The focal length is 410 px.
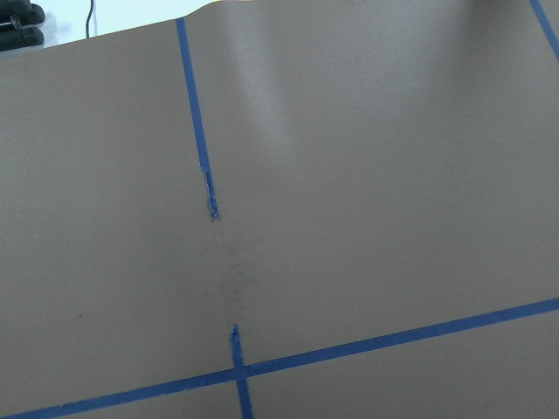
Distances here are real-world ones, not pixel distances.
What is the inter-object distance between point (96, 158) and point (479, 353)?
1.397 feet

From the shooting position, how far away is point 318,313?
0.38m

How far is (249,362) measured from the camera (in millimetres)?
371

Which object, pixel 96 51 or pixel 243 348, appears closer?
pixel 243 348

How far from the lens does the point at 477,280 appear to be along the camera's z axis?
375 mm

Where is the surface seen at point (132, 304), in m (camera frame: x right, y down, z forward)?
(-0.143, 0.089, 0.394)

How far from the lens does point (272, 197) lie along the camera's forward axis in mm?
413

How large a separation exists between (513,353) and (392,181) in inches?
7.38

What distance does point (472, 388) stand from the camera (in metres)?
0.35

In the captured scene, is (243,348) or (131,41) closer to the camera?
(243,348)

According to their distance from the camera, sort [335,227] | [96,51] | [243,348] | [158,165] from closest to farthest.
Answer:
[243,348] < [335,227] < [158,165] < [96,51]

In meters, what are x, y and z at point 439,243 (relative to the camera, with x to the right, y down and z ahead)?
(0.152, 0.030, 0.387)

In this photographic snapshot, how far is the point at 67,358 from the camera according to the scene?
38.4 cm

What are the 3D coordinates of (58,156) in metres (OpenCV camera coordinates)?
(-0.244, -0.061, 0.446)

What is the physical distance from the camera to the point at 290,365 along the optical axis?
0.37m

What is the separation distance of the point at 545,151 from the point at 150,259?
16.07 inches

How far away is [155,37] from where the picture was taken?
1.577ft

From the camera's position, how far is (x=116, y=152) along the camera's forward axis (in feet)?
1.45

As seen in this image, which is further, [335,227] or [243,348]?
[335,227]

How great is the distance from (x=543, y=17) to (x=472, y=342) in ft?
1.19

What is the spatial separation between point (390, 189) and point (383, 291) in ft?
0.33

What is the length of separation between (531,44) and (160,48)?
415mm

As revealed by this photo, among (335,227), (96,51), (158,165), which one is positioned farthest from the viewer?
(96,51)
